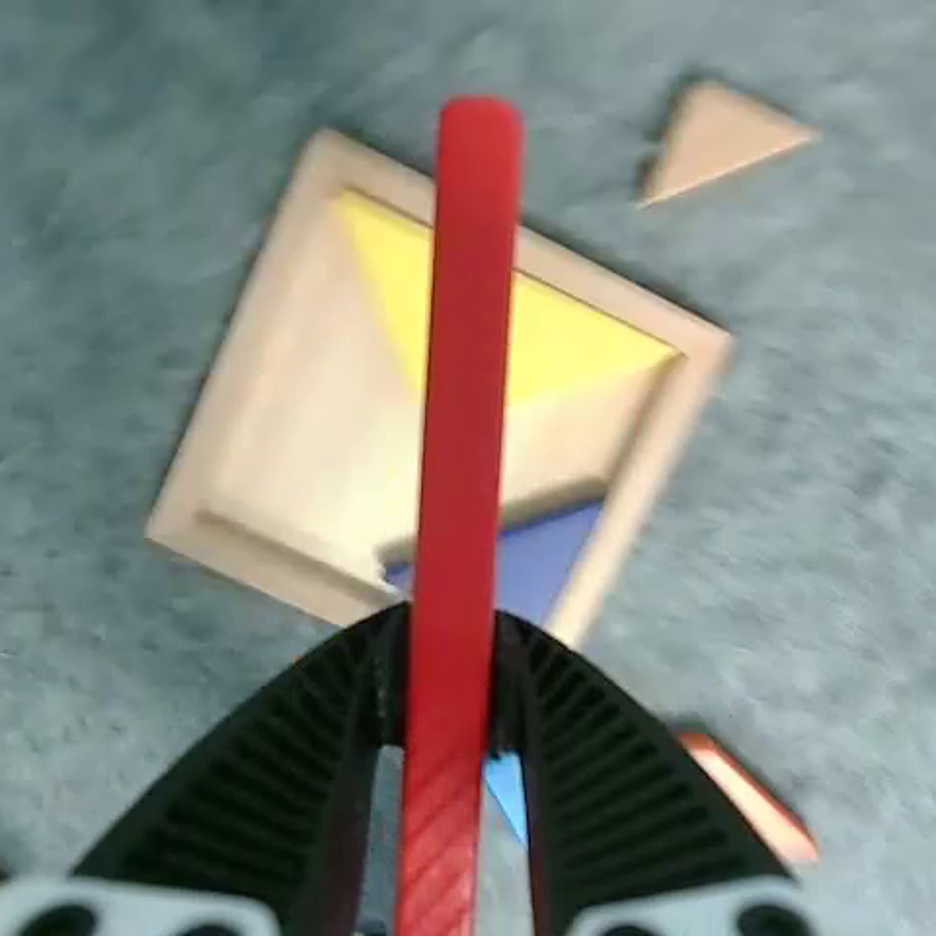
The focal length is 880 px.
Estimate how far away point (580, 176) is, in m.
0.235
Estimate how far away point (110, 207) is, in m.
0.234
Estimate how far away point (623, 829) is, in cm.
8.7
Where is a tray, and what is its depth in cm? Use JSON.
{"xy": [246, 468], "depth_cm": 24.6}
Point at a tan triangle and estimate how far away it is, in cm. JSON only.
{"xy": [722, 139], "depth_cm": 22.6}
